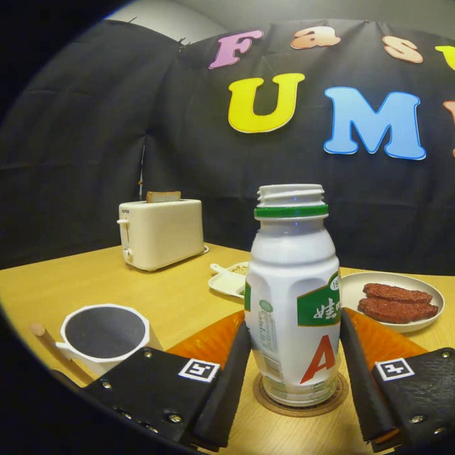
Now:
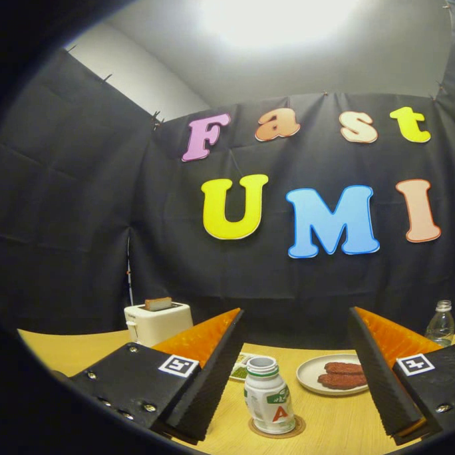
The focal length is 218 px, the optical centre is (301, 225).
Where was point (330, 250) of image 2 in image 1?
[372, 149]
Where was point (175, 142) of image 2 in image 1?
[202, 56]
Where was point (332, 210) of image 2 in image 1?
[375, 110]
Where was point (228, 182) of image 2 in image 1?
[259, 80]
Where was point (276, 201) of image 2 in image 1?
[312, 98]
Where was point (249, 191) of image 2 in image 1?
[283, 87]
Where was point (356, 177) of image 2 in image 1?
[401, 87]
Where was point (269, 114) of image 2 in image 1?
[306, 30]
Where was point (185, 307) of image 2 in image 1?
[196, 202]
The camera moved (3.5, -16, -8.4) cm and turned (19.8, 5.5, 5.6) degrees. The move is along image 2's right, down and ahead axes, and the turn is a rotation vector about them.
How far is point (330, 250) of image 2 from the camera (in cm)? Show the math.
Match in image 1: (372, 149)
Lens distortion: too large to triangulate
Depth by eye: about 80.4 cm
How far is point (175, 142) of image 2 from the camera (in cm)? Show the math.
Match in image 1: (202, 56)
Lens distortion: too large to triangulate
Depth by eye: about 109.8 cm
